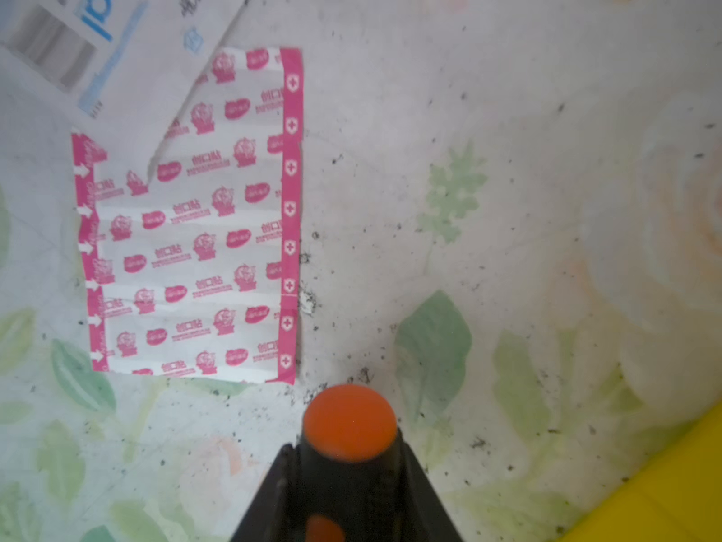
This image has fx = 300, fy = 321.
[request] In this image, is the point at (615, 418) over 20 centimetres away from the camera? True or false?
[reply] False
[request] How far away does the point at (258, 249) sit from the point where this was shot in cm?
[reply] 11.5 centimetres
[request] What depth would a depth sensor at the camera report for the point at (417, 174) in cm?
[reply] 11.5 centimetres
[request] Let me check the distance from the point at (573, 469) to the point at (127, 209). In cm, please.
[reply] 20.4 centimetres
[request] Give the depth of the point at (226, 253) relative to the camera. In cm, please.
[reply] 11.5 centimetres
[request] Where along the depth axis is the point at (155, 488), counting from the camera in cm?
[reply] 12.6 centimetres
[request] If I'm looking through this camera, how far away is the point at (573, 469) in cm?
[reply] 12.7 centimetres
